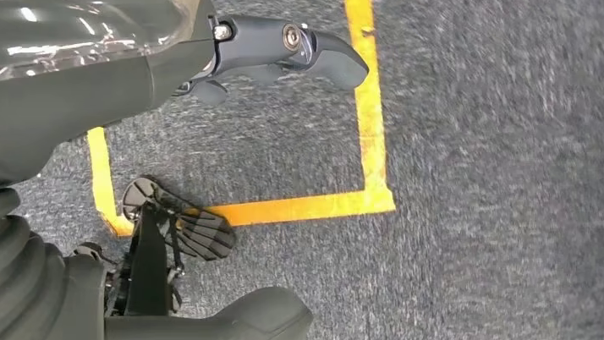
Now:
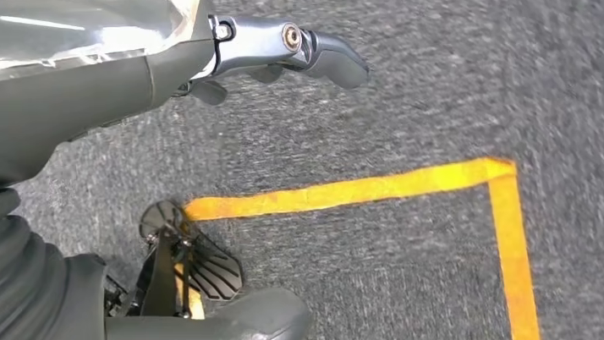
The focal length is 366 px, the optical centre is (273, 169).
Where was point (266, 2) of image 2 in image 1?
out of view
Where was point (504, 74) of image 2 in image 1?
out of view
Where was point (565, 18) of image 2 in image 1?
out of view
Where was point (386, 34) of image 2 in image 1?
out of view
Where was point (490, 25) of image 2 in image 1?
out of view
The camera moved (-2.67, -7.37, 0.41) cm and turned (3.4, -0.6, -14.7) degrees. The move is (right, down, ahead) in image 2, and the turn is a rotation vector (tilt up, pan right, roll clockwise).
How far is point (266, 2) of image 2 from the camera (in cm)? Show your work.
Match in image 1: out of view, so can't triangulate
Depth by eye ~ 39.1 cm
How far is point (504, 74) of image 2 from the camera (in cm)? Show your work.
Match in image 1: out of view, so can't triangulate
Depth by eye ~ 36.8 cm
